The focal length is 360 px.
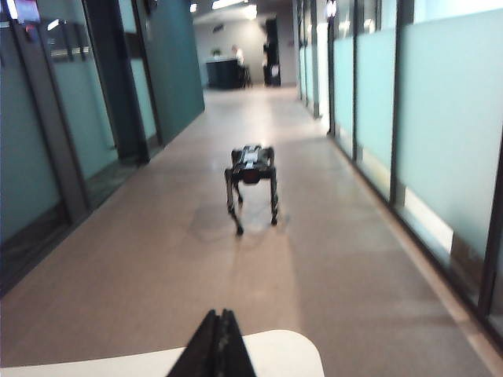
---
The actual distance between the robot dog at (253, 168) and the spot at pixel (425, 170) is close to 0.89 m.
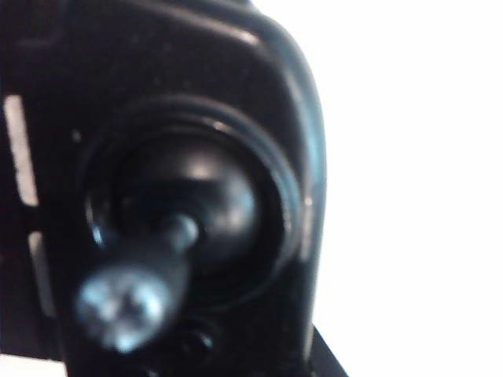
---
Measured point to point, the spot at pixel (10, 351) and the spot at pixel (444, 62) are 0.11 m apart.
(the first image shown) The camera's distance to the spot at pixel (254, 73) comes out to 5.90 m.
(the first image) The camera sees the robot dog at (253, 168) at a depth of 2.03 m.
